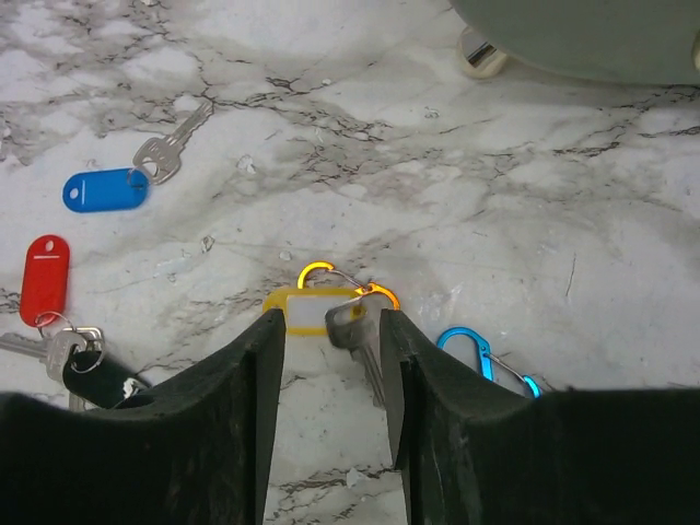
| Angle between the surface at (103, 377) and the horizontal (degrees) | 8° |
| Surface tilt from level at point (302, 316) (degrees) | 8° |
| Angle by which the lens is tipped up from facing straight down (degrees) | 10° |
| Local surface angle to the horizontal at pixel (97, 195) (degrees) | 5° |
